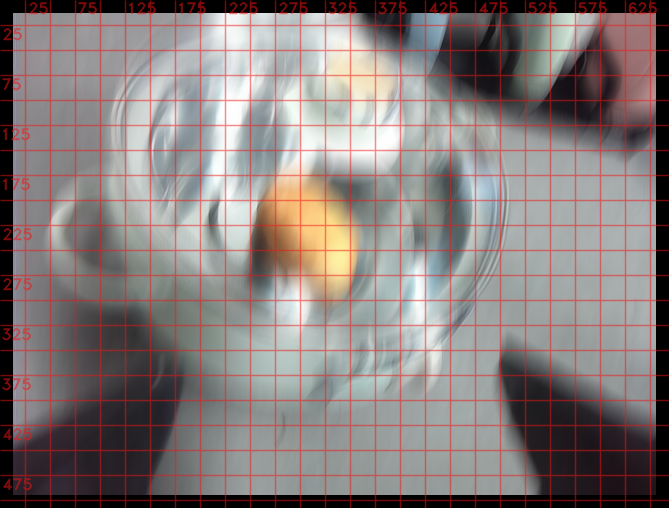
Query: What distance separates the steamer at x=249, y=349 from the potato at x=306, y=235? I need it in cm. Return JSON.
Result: {"result_cm": 8.5}
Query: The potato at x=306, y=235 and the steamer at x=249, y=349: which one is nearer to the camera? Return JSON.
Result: {"result": "steamer"}
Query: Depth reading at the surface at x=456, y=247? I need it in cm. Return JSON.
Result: {"result_cm": 31.0}
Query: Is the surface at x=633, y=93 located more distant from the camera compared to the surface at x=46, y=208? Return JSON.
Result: {"result": true}
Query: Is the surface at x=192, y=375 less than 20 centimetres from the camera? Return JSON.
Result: {"result": false}
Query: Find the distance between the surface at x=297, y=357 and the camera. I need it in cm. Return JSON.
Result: {"result_cm": 23.9}
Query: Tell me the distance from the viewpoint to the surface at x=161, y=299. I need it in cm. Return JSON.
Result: {"result_cm": 22.9}
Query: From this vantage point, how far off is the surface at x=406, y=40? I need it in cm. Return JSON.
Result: {"result_cm": 51.4}
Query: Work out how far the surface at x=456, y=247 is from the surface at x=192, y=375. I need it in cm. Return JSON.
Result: {"result_cm": 20.7}
